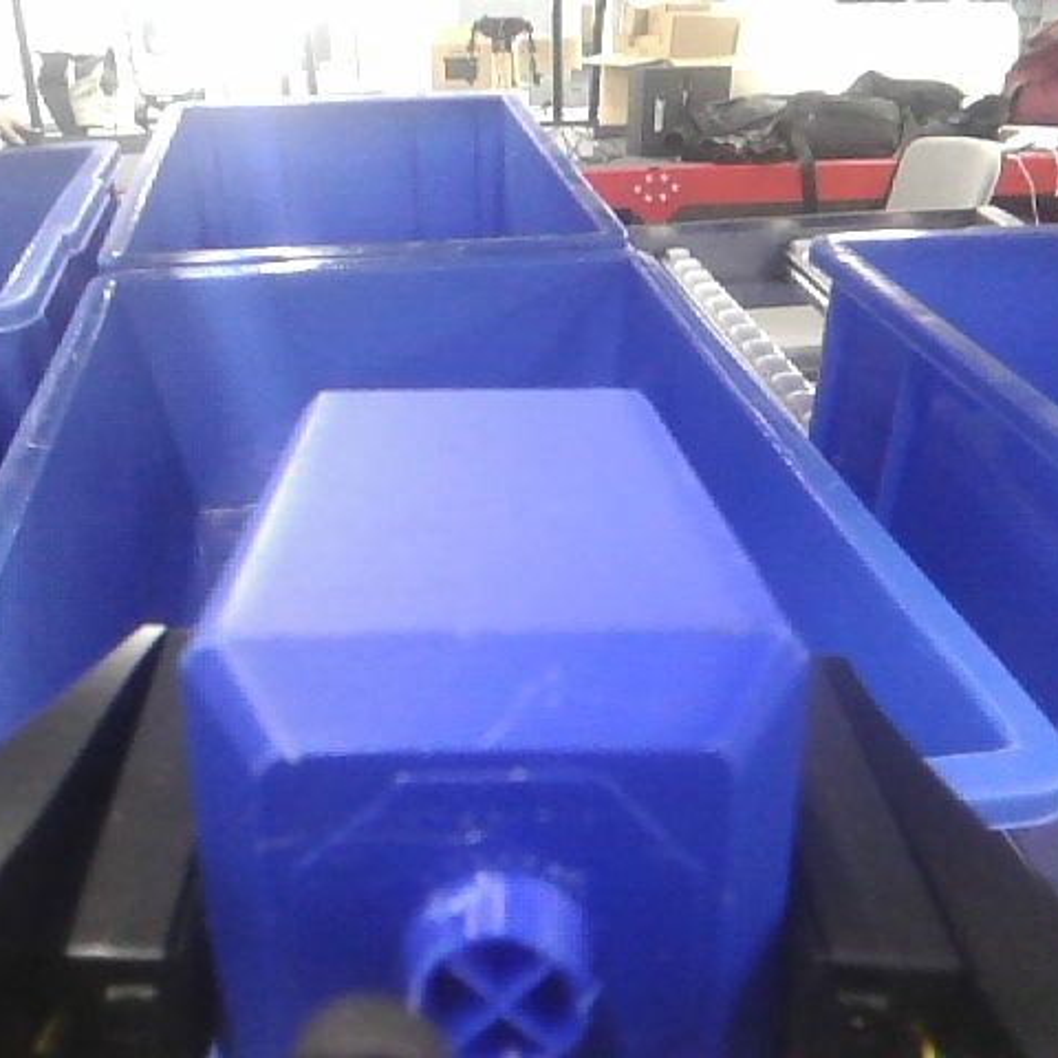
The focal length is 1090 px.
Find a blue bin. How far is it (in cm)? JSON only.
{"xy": [459, 175], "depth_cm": 109.7}
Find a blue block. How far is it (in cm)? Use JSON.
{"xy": [494, 662], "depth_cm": 7.4}
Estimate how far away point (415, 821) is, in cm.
7.0
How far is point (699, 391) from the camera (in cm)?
57.7
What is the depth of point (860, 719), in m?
0.101
